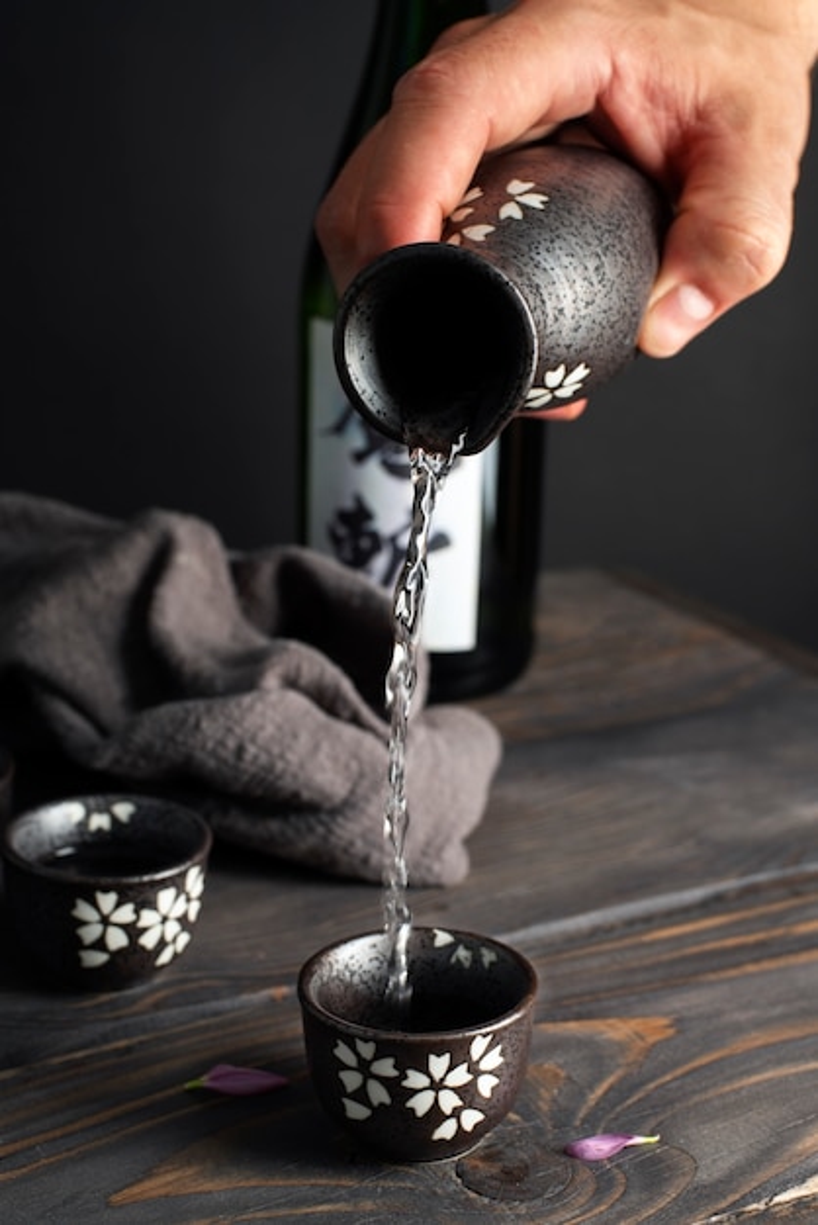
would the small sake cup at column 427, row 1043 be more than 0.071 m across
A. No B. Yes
A

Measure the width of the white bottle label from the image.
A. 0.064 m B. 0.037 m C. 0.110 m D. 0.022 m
A

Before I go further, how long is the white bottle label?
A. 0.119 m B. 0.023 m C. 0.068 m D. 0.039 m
A

